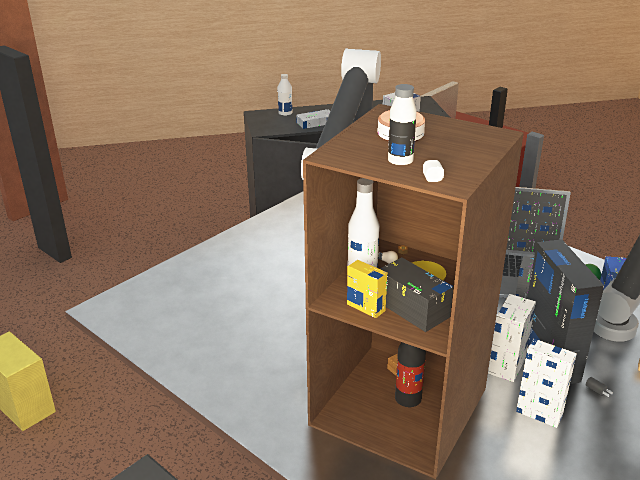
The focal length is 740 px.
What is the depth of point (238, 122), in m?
5.208
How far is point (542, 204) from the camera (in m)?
2.098
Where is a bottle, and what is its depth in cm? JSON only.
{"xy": [364, 227], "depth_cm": 141.0}
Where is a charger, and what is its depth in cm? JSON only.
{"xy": [433, 171], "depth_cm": 119.3}
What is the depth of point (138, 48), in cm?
480.6
